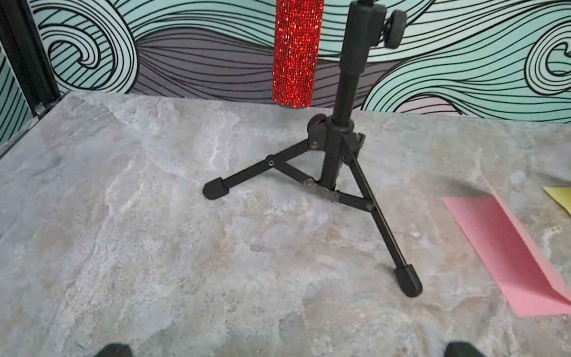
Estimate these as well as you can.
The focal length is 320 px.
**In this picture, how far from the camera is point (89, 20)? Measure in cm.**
Around 42.5 cm.

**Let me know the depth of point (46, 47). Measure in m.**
Around 0.441 m.

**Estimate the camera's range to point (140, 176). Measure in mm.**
I'd say 338 mm.

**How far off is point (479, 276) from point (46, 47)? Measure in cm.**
That's roughly 57.4 cm.

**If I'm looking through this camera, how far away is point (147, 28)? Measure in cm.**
The camera is 43.3 cm from point (147, 28).

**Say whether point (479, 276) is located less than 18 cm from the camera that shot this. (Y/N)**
N

